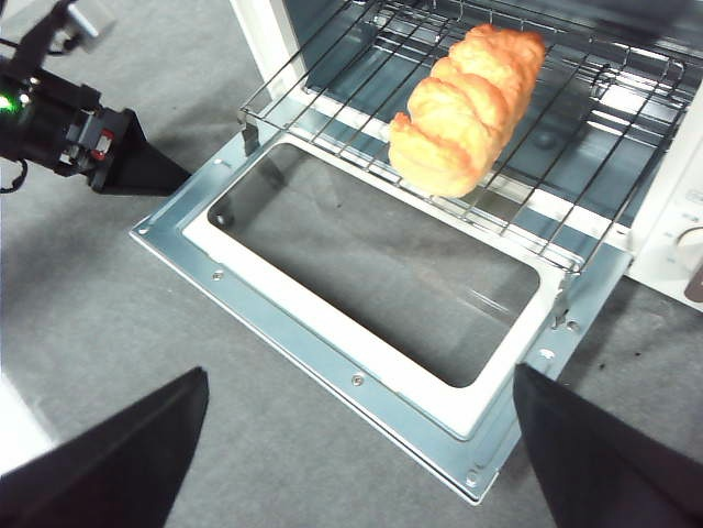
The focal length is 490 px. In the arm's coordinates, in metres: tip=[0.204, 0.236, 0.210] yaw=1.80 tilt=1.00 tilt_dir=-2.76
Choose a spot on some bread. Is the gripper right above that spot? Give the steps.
Bread: at (467, 107)
Going straight down, the gripper lands at: (437, 508)
Offset right in the image ≈ 0.042 m
Offset up in the image ≈ 0.174 m
Image right, in the arm's axes = (cos(yaw), sin(yaw)) = (cos(1.80), sin(1.80)) = (-0.227, 0.974)
Image up, in the arm's axes = (-sin(yaw), cos(yaw)) = (-0.974, -0.227)
Move = offset right × image right + offset up × image up = 0.042 × (-0.227, 0.974) + 0.174 × (-0.974, -0.227) = (-0.179, 0.001) m
Target = tip + move = (0.204, 0.236) + (-0.179, 0.001) = (0.025, 0.237) m
Length of the move = √((-0.179)² + 0.001²) = 0.179 m
Lined up (within 0.02 m)? 0.179 ≥ 0.02, so no
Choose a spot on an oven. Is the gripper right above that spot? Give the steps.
Oven: at (406, 296)
Going straight down, the gripper lands at: (437, 508)
Offset right in the image ≈ -0.009 m
Offset up in the image ≈ 0.129 m
Image right, in the arm's axes = (cos(yaw), sin(yaw)) = (cos(1.80), sin(1.80)) = (-0.227, 0.974)
Image up, in the arm's axes = (-sin(yaw), cos(yaw)) = (-0.974, -0.227)
Move = offset right × image right + offset up × image up = -0.009 × (-0.227, 0.974) + 0.129 × (-0.974, -0.227) = (-0.124, -0.038) m
Target = tip + move = (0.204, 0.236) + (-0.124, -0.038) = (0.080, 0.198) m
Length of the move = √((-0.124)² + (-0.038)²) = 0.130 m
Lined up (within 0.02 m)? 0.130 ≥ 0.02, so no
